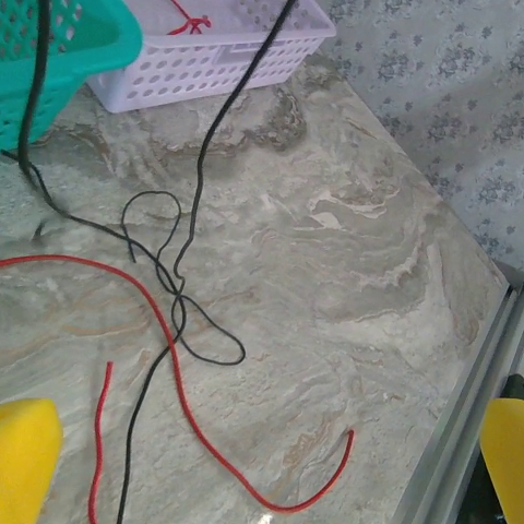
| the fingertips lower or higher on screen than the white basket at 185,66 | lower |
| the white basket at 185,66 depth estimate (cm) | 33.3 |
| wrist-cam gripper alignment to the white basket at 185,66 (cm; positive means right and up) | (-6.7, 6.7) |
